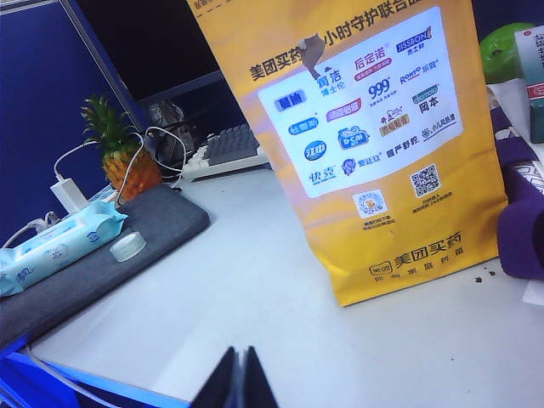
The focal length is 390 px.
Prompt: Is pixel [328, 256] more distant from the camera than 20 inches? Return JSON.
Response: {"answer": false}

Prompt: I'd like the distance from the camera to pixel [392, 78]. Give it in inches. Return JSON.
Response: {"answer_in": 9.3}

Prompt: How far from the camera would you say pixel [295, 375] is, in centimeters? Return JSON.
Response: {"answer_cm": 29.5}

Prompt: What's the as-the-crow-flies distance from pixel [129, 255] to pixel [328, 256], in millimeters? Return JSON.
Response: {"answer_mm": 347}

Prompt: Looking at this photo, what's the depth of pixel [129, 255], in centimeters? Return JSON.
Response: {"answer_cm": 54.6}

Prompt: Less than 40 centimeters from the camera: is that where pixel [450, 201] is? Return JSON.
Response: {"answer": true}

